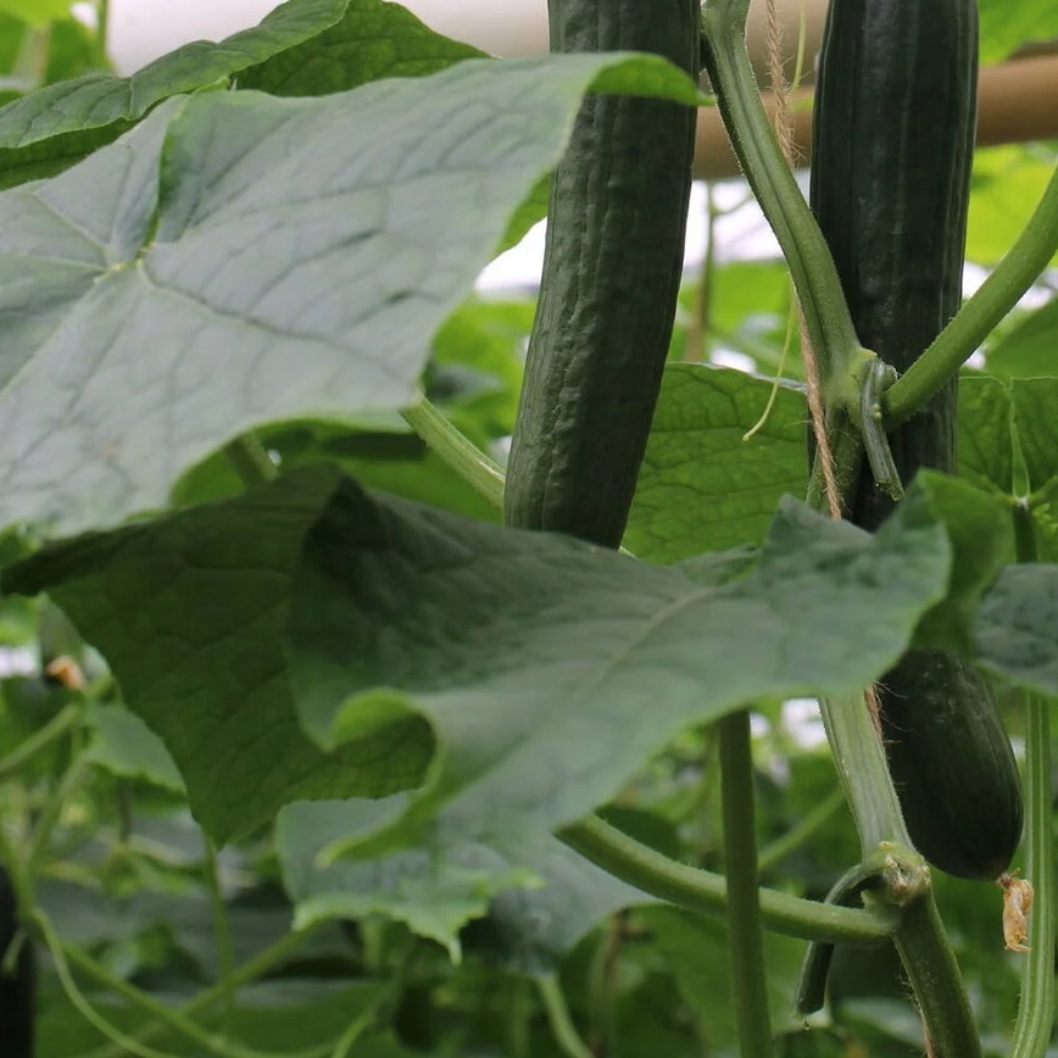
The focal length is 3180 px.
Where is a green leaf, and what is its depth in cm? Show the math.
Pixel: (580, 646)
Opposite edges: (298, 673), (939, 597)
Apparent span = sqrt((939 - 298)**2 + (673 - 597)**2) = 645 px
Real span ~ 16.5 cm
Distance from the camera = focal length * real span / apparent span = 3180 * 16.5 / 645 = 81.3 cm
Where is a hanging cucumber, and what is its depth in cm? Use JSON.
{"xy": [907, 284], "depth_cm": 100.3}
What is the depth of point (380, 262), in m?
0.811
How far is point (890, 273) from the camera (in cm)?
100.3
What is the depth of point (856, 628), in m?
0.795
